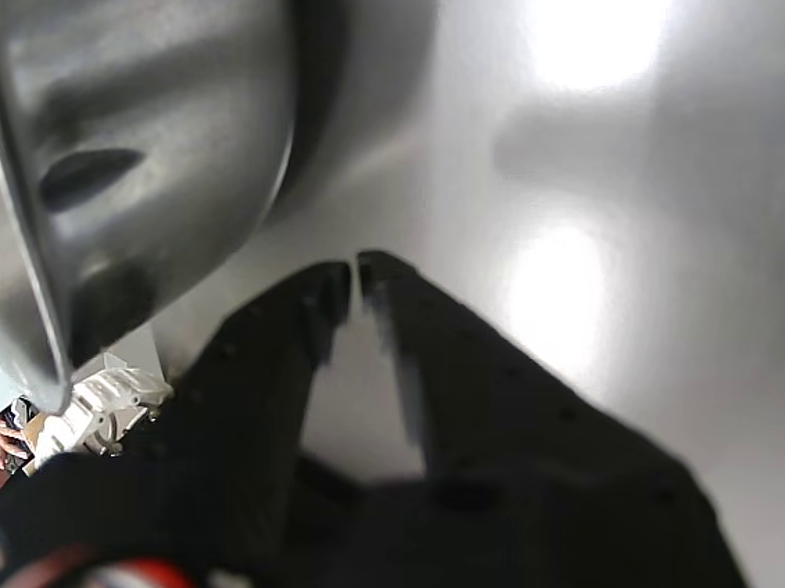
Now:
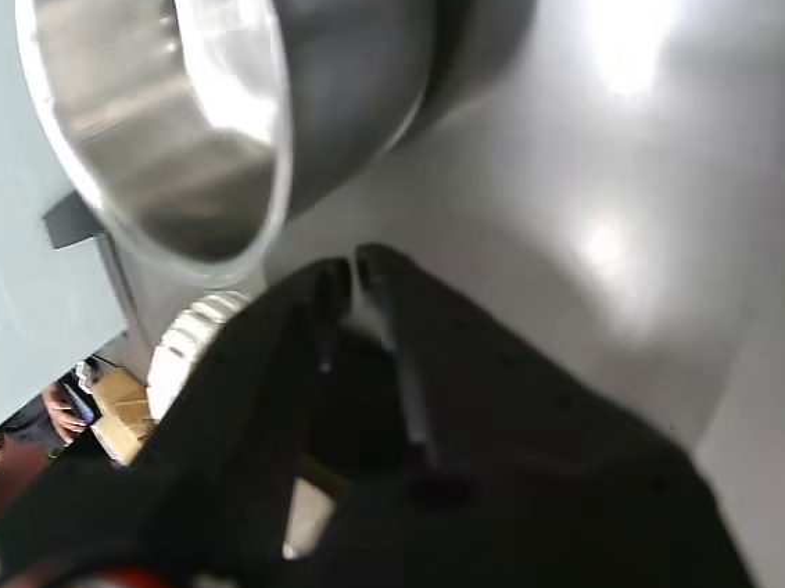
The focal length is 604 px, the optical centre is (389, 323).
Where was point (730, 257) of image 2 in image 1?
[692, 396]
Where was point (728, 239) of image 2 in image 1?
[693, 374]
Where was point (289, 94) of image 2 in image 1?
[28, 234]
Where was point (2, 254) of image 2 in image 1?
out of view
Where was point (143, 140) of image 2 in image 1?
[6, 210]
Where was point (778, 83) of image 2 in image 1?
out of view
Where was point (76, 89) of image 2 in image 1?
out of view
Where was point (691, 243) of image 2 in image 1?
[640, 376]
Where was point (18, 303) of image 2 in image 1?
out of view
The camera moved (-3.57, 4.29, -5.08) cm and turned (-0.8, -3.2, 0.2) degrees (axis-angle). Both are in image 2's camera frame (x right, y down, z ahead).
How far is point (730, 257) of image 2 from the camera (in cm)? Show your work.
Same point in image 1: (692, 396)
Lens distortion: too large to triangulate
Depth ≈ 19.4 cm
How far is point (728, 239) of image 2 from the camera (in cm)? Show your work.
Same point in image 1: (693, 374)
Lens distortion: too large to triangulate
Depth ≈ 19.1 cm
